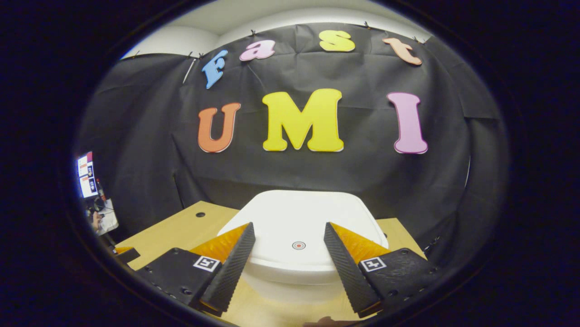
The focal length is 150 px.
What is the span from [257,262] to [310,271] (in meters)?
0.054

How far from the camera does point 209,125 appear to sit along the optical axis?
27.16 inches

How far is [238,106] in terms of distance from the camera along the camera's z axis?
0.637 meters

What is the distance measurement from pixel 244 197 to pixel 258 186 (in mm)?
116

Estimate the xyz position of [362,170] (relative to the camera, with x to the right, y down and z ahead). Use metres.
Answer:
(0.283, 0.011, 0.529)

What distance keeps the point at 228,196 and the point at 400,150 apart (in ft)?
2.857

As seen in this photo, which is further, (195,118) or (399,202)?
(195,118)

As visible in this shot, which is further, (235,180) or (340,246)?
(235,180)

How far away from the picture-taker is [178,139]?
730mm

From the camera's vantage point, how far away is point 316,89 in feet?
1.750

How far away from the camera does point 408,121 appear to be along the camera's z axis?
1.349 feet

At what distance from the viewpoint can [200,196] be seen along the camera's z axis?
80.0 cm

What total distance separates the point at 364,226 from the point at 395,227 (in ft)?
1.790

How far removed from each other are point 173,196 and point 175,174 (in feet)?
0.596

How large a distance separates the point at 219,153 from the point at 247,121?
0.782ft

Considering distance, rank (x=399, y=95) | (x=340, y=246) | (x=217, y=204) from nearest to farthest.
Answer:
(x=340, y=246), (x=399, y=95), (x=217, y=204)

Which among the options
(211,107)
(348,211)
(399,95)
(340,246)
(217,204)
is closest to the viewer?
(340,246)

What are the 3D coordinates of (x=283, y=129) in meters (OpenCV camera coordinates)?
(-0.036, -0.188, 0.596)

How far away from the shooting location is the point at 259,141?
636mm

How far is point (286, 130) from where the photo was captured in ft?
1.935

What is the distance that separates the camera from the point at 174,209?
2.504 feet

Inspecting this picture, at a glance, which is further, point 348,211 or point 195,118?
point 195,118

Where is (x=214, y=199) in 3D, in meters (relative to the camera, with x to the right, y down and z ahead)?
(-0.473, 0.213, 0.770)
